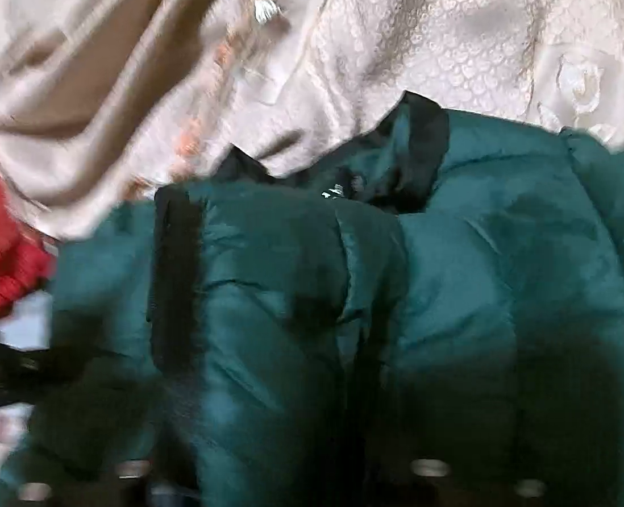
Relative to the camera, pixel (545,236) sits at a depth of 7 in.
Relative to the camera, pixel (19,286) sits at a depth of 15 in.
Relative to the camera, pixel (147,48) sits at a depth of 11 in.
